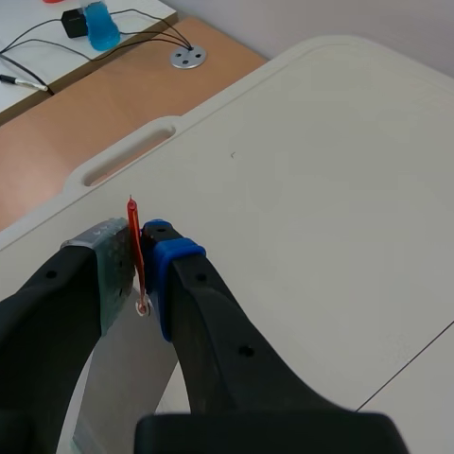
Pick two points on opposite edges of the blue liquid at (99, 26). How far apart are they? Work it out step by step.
Physical size ≈ 5.7 cm
Endpoints: (88, 30), (113, 22)
Size in pixels = √((113 - 88)² + (30 - 22)²) = 26 px
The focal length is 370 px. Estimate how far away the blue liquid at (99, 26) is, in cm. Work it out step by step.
Depth = focal length × physical size / size in pixels = 370 × 5.7 / 26 = 81.1 cm
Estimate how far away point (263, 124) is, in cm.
34.3
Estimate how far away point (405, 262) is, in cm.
25.8
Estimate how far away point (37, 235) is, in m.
0.32
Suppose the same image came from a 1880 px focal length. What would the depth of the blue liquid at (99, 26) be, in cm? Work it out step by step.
Depth = focal length × physical size / size in pixels = 1880 × 5.7 / 26 = 412.2 cm
